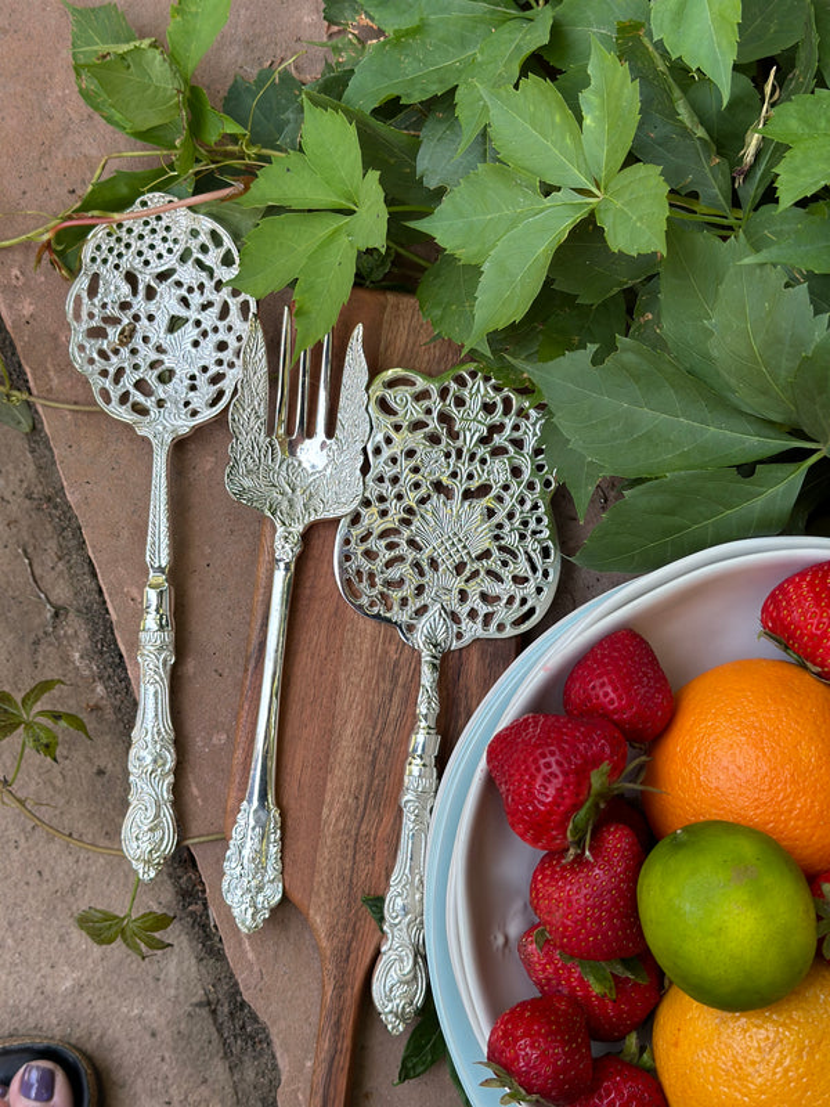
Measured point to point, the red strawberry at x=555, y=775 and the green lime at x=726, y=915 are 0.06 metres apart.
Measured from the camera, the red strawberry at x=555, y=775 is 0.40 metres away.
Edge to edge, the green lime at x=726, y=915 spans 0.05 metres.
From the look of it, the silver serving fork at x=293, y=502 is 0.50 metres from the camera.
Based on the photo, the length of the silver serving spoon at x=161, y=392 is estimated at 0.25 metres.
A ruler laid along the silver serving fork at x=293, y=502 would read about 0.22 metres.
